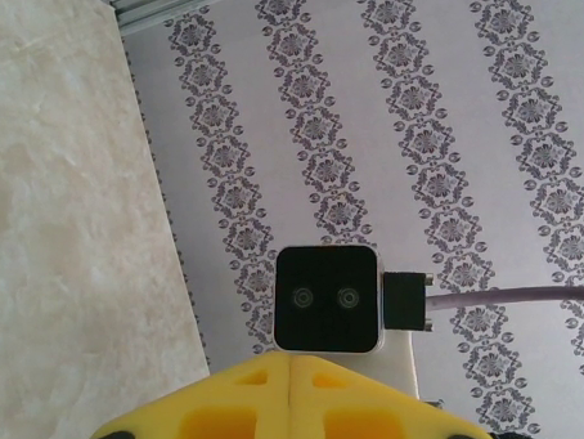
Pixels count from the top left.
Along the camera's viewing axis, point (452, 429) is 6.7 cm out.
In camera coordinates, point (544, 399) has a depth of 65.5 cm.
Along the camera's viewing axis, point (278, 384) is 7.9 cm out.
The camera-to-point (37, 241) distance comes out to 38.7 cm.
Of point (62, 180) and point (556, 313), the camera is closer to point (62, 180).
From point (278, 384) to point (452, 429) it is 2.6 cm.
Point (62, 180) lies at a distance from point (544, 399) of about 62.4 cm.
